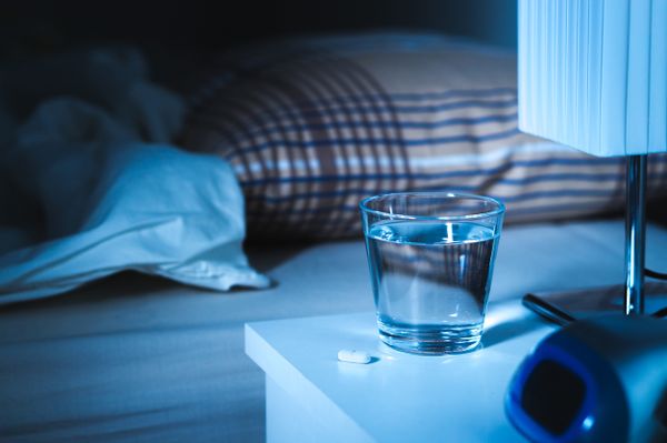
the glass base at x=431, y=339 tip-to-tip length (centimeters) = 6.1
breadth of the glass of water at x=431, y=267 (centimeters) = 7.4
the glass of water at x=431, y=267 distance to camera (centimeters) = 82.6
